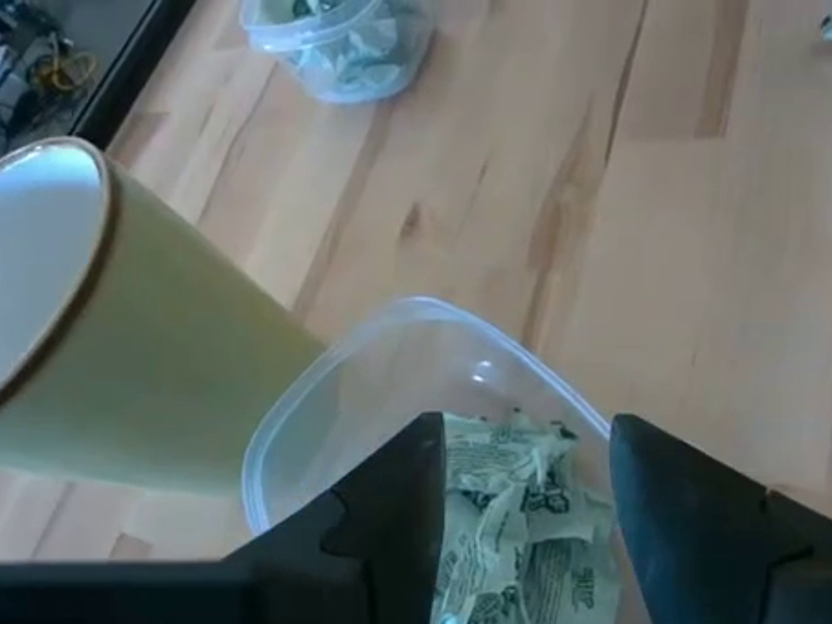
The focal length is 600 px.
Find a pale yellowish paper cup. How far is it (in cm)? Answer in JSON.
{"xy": [92, 355], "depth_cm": 14.6}
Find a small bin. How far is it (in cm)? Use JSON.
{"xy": [353, 48], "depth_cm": 28.4}
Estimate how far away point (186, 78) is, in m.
0.41
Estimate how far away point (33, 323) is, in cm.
15.0
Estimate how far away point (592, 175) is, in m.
0.24
